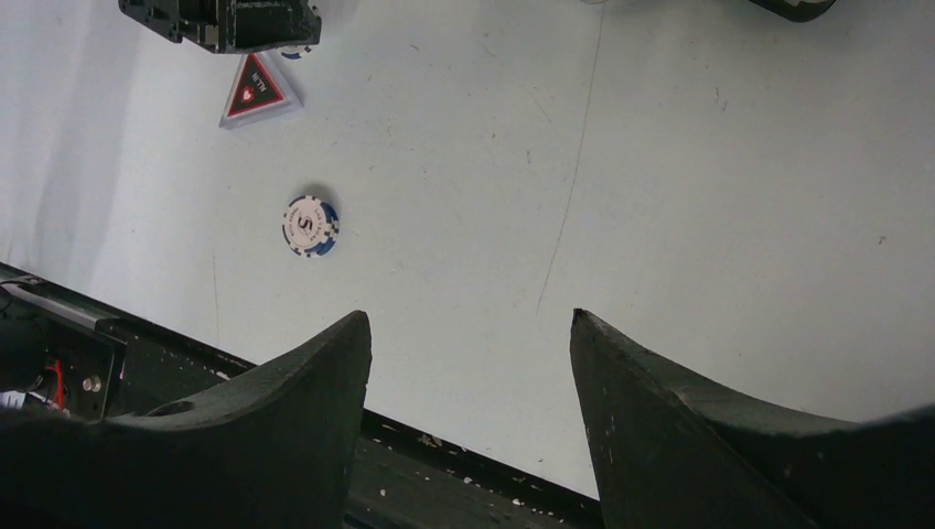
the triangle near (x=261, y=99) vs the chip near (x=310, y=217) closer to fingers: the chip
